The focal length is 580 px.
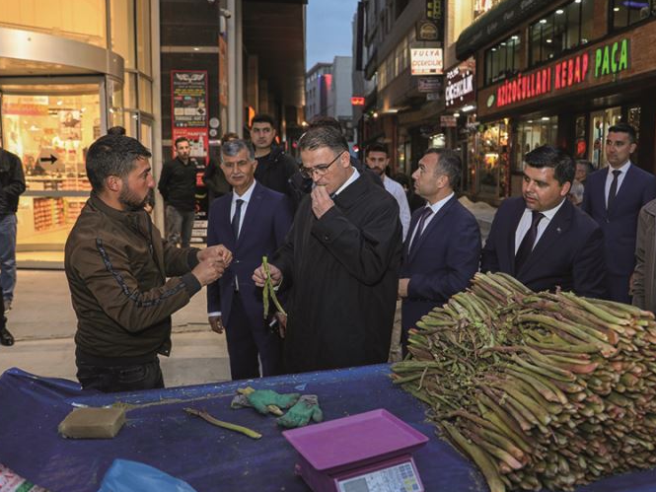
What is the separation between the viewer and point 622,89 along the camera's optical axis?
555 inches

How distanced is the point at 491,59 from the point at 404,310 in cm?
2210

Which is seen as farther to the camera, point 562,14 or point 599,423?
point 562,14

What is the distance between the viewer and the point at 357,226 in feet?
9.96

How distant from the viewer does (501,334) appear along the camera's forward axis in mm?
2283

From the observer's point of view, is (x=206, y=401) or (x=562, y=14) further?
(x=562, y=14)

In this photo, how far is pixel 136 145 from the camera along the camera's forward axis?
2853 mm

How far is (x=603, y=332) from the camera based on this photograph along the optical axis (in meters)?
1.94

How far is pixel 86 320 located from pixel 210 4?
1040 cm

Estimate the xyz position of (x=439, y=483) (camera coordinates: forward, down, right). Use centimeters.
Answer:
(188, 77, 36)

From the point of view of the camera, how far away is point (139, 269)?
2.89m

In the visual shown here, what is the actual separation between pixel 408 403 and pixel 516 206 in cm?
193

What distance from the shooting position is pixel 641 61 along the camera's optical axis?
43.5ft

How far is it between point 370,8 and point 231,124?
49126 millimetres

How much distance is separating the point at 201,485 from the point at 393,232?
1.57 m

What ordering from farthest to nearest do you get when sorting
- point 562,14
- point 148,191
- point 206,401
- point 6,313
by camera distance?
point 562,14, point 6,313, point 148,191, point 206,401

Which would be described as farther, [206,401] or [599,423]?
[206,401]

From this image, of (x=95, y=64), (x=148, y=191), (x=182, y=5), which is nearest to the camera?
(x=148, y=191)

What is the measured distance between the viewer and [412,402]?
2501 millimetres

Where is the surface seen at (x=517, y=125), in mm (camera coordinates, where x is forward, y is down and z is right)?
(22073, -4610, 7255)

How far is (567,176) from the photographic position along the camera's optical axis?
353 centimetres

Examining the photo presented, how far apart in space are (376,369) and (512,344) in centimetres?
81

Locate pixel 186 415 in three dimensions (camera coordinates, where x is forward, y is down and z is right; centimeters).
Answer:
(238, 69, -58)
